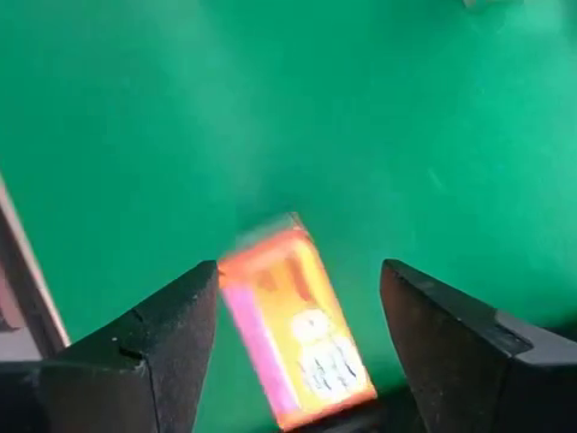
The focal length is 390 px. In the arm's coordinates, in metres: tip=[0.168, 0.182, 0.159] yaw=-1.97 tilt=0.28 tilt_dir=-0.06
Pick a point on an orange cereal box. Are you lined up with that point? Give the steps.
Orange cereal box: at (298, 325)
Where the gripper would land: (310, 253)
Error right in the image ≈ -0.004 m
Error up in the image ≈ -0.028 m
Image right, in the arm's axes = (cos(yaw), sin(yaw)) = (cos(-1.97), sin(-1.97)) = (-0.389, -0.921)
Image up, in the arm's axes = (-sin(yaw), cos(yaw)) = (0.921, -0.389)
Move = error right × image right + error up × image up = -0.004 × (-0.389, -0.921) + (-0.028) × (0.921, -0.389) = (-0.024, 0.015) m
Goal = tip + move = (0.168, 0.182) + (-0.024, 0.015) = (0.144, 0.197) m
Distance to move = √((-0.024)² + 0.015²) = 0.028 m
Lined up (within 0.02 m)? 0.028 ≥ 0.02, so no
